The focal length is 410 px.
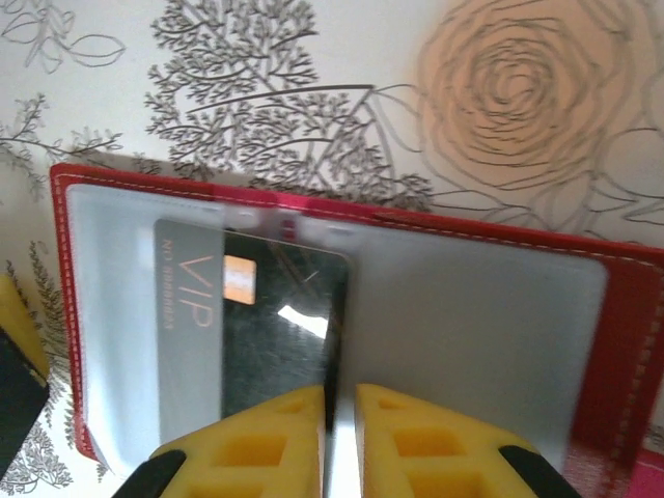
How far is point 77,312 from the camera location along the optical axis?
0.440 ft

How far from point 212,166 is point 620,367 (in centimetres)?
10.1

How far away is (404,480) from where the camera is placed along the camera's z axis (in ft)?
0.183

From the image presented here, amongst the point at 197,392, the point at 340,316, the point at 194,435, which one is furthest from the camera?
the point at 197,392

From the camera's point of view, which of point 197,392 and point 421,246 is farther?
point 197,392

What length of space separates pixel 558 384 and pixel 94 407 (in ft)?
0.487

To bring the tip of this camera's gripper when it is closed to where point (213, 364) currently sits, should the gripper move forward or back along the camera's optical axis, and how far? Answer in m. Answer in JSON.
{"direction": "forward", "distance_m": 0.020}

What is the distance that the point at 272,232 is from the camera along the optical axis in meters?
0.097

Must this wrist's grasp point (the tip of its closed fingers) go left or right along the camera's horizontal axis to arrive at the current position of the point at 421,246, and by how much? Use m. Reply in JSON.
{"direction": "right", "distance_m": 0.017}

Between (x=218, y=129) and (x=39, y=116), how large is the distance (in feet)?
0.225

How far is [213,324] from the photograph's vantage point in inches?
4.31

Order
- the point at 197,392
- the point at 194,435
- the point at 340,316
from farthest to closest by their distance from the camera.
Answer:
the point at 197,392
the point at 340,316
the point at 194,435

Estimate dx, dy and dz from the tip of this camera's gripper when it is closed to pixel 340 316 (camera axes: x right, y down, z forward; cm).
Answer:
(0.0, -2.0, 0.1)

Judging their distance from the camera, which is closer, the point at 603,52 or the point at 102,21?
the point at 603,52

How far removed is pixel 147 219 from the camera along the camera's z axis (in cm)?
11.2

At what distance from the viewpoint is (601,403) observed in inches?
3.09

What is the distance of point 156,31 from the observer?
0.339 feet

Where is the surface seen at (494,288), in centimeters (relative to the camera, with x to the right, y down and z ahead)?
(3.2, 0.8, 8.1)

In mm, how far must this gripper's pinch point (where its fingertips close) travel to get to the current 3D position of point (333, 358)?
10

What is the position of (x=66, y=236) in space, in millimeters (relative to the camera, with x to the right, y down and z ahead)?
(-85, -4, 127)

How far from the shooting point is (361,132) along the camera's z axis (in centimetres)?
8.9

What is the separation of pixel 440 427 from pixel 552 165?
0.053 metres

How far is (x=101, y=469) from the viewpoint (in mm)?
155

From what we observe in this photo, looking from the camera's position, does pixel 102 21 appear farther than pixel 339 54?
Yes

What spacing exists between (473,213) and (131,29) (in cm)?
10.0

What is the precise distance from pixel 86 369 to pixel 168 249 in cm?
6.6

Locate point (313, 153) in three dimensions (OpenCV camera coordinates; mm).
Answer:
(-5, -22, 94)
